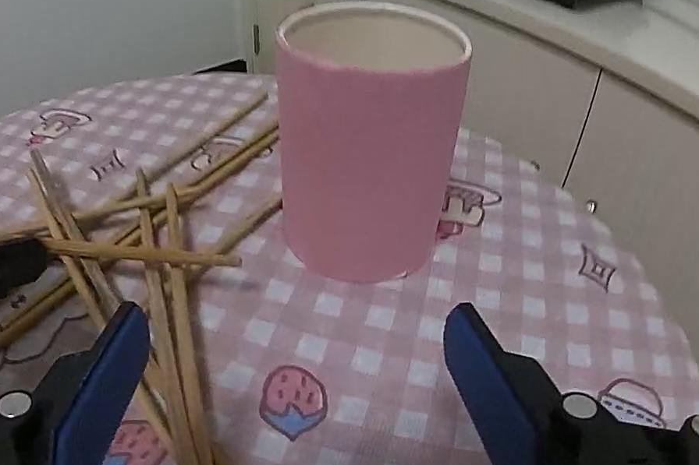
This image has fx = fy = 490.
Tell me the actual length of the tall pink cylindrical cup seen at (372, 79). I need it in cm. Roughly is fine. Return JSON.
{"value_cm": 13}
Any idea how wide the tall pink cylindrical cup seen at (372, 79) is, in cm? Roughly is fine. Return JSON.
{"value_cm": 7}
